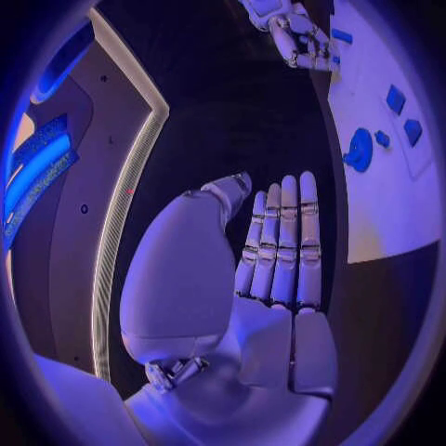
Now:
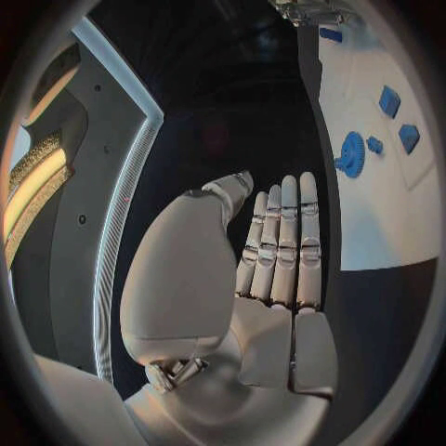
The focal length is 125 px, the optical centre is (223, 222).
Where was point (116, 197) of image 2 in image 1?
[119, 188]
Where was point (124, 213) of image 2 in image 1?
[126, 206]
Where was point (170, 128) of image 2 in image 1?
[175, 122]
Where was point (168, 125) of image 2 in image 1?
[173, 120]
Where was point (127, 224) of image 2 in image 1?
[129, 216]
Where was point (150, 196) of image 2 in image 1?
[153, 189]
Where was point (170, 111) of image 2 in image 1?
[176, 106]
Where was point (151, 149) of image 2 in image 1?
[156, 142]
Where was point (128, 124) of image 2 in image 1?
[133, 116]
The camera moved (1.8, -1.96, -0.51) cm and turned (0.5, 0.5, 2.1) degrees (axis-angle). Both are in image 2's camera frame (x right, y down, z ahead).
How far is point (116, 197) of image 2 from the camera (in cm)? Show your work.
Same point in image 1: (119, 188)
Lens distortion: too large to triangulate
Depth ≈ 102.4 cm
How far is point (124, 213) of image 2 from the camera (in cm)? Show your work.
Same point in image 1: (126, 206)
Lens distortion: too large to triangulate
Depth ≈ 109.0 cm
